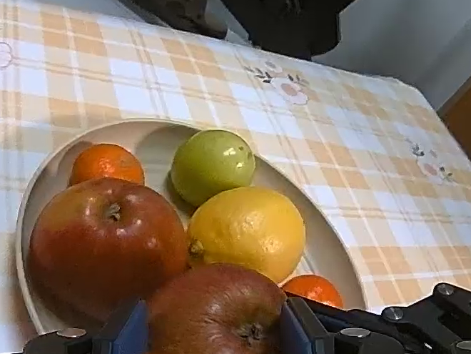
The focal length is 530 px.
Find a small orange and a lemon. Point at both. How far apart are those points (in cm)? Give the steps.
Small orange: at (105, 159), depth ≈ 25.8 cm
Lemon: at (251, 227), depth ≈ 24.9 cm
Offset in the image plane ≈ 7.8 cm
Depth offset = 25.8 - 24.9 = 0.9 cm
Total distance = √(offset in the image plane² + depth offset²) = √(7.8² + 0.9²) = 7.9 cm
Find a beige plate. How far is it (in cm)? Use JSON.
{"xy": [152, 140], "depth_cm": 30.8}
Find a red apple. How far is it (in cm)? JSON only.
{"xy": [108, 240], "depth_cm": 20.4}
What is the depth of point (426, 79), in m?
1.378
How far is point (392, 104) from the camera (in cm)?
57.4
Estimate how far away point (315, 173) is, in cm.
40.3
